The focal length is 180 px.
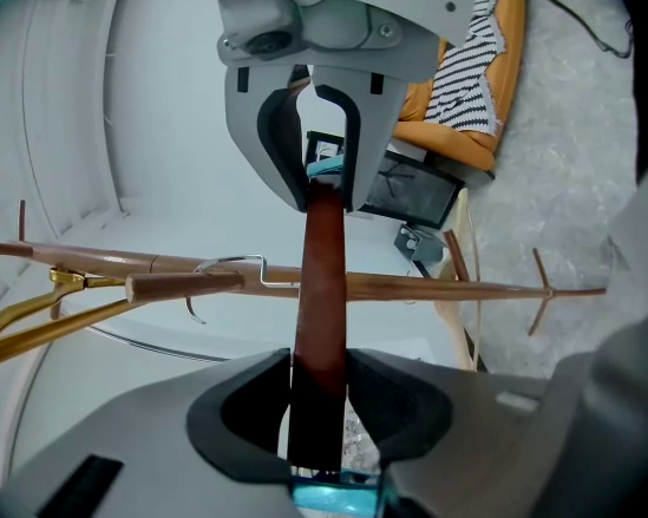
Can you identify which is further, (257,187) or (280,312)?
(257,187)

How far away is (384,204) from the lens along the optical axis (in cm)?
112.9

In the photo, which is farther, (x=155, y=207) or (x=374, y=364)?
(x=155, y=207)

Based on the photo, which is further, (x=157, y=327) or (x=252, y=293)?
(x=157, y=327)

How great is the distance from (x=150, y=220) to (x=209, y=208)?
1.708ft

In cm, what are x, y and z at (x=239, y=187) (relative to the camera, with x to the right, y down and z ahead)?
(-62.1, -53.7, 118.5)

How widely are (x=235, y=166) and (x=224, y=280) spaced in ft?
4.256

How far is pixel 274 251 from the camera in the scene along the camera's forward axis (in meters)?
1.125

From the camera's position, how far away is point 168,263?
14.2cm

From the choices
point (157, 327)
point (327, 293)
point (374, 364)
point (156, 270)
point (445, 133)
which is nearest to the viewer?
point (374, 364)

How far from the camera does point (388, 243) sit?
1.554 meters

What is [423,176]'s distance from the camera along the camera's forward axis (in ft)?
3.300

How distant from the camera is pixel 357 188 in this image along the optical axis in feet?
0.400

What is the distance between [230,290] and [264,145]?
11.8 cm

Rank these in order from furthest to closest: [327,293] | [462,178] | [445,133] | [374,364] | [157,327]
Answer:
1. [462,178]
2. [445,133]
3. [157,327]
4. [327,293]
5. [374,364]

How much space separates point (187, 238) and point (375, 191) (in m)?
1.283

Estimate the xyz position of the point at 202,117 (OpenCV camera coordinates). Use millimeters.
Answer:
(-800, -968, 864)

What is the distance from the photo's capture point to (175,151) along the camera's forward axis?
0.947 meters

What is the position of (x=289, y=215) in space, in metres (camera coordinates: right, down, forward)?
(-0.267, -0.346, 1.365)

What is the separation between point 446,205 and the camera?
3.754ft

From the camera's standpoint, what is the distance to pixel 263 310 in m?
0.747

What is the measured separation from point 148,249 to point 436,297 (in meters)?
1.437

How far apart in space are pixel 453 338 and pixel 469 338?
38.60 inches
